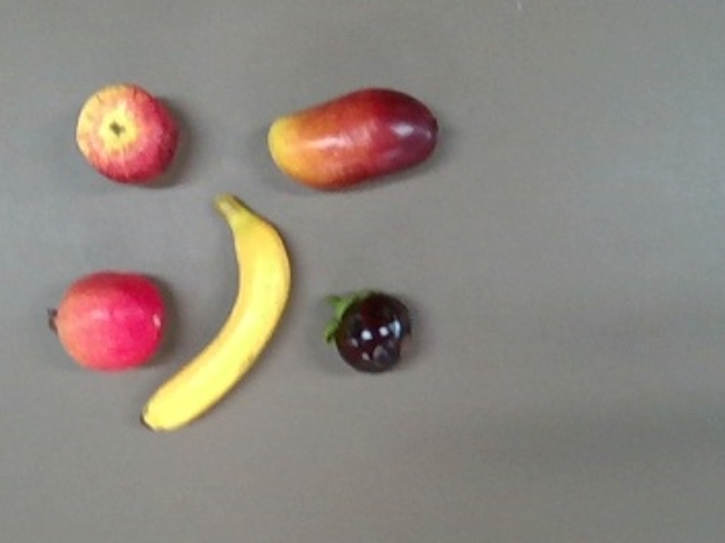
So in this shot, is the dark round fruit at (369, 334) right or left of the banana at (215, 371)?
right
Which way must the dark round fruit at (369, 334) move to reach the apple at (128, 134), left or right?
left
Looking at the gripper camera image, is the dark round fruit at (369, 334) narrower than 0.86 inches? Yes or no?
no
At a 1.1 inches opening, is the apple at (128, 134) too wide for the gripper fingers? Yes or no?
yes
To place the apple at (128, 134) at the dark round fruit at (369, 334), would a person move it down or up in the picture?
down
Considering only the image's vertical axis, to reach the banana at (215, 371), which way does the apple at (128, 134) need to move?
down
